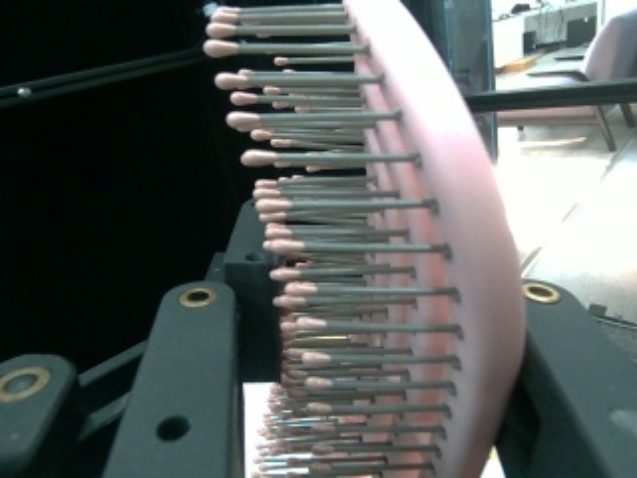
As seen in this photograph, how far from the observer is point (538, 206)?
90.82 inches

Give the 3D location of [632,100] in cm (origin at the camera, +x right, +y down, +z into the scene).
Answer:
(57.7, -25.5, 79.9)

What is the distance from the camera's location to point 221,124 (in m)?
1.273

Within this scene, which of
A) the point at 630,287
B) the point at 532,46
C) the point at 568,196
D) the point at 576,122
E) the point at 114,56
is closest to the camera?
the point at 114,56

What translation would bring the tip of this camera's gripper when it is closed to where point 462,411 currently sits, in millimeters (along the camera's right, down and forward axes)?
(15, 20, -46)

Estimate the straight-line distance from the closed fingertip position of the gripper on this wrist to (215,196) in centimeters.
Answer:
124.6

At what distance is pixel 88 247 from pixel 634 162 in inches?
112.43

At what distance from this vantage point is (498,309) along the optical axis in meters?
0.059

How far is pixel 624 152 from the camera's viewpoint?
270.9 cm

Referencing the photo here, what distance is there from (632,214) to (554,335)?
95.08 inches

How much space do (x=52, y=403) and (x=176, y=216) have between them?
1245 mm

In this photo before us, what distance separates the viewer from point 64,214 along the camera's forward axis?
3.394 feet

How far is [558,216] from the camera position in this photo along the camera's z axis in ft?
7.070

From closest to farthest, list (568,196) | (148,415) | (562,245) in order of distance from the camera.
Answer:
1. (148,415)
2. (562,245)
3. (568,196)

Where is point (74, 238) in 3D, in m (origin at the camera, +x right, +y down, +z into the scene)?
(-0.606, -0.003, 1.062)

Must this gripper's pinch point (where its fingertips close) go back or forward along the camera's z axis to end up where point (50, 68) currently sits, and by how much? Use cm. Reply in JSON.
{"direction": "forward", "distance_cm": 83.8}

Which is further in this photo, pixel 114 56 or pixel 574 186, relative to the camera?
pixel 574 186

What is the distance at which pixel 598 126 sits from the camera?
118.19 inches

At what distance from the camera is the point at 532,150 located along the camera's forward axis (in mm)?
3123

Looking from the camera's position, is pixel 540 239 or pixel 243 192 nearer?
pixel 243 192

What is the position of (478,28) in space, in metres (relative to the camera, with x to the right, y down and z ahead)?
(0.831, -1.091, 2.244)

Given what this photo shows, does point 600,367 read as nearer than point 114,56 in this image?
Yes

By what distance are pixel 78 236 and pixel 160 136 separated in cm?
33.2

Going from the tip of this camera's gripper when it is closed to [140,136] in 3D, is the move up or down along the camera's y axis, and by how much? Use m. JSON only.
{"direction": "up", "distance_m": 0.275}

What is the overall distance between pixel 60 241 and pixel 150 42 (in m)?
0.546

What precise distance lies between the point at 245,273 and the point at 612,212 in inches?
96.32

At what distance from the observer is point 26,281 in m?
1.008
